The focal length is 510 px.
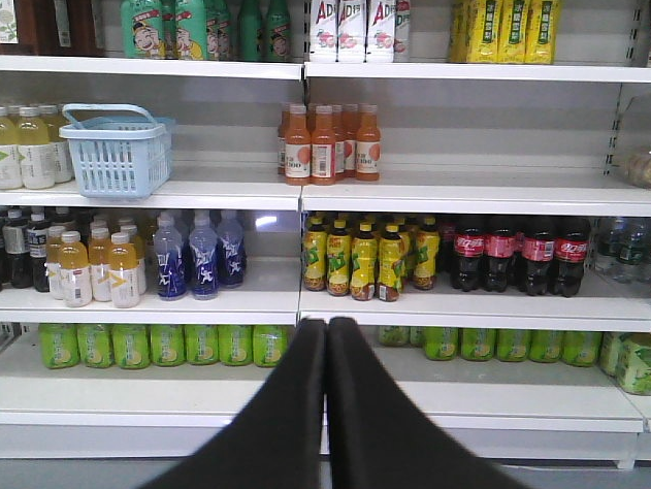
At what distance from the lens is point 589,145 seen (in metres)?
1.463

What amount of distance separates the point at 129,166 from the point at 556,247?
3.489ft

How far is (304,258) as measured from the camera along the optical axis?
4.599ft

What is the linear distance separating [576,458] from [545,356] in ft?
0.909

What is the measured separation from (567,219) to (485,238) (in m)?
0.217

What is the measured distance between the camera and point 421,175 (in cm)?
140.7

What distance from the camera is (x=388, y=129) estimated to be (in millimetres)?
1460

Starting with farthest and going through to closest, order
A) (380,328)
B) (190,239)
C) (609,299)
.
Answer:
(380,328) > (609,299) > (190,239)

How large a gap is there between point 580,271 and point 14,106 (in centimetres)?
145.1

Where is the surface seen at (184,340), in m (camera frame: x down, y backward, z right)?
(0.275, -1.475, -0.403)

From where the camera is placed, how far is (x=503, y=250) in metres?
1.351

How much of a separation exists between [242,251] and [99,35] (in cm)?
68.1

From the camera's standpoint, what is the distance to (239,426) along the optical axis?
2.96 inches

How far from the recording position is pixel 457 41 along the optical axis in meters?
1.287

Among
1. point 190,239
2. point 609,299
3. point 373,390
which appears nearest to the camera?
point 373,390

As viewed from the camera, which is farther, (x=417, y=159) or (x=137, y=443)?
(x=417, y=159)

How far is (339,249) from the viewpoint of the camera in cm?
130.4

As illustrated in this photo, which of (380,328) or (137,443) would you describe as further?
(380,328)

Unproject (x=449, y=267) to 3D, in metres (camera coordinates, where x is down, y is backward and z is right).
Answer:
(0.067, -1.478, 0.356)

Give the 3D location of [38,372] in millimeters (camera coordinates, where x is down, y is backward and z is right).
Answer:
(352, -1429, -787)

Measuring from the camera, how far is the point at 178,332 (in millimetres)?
1448

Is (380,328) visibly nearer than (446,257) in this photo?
No

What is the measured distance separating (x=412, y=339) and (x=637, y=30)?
1.058 meters
